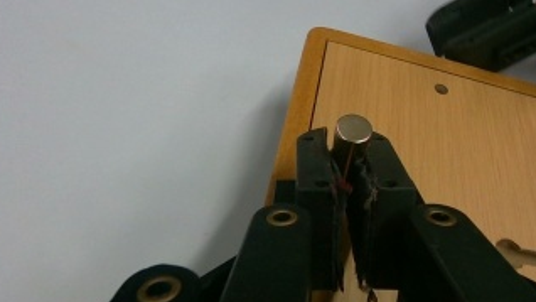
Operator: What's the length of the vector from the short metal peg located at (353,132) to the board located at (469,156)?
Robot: 6 centimetres
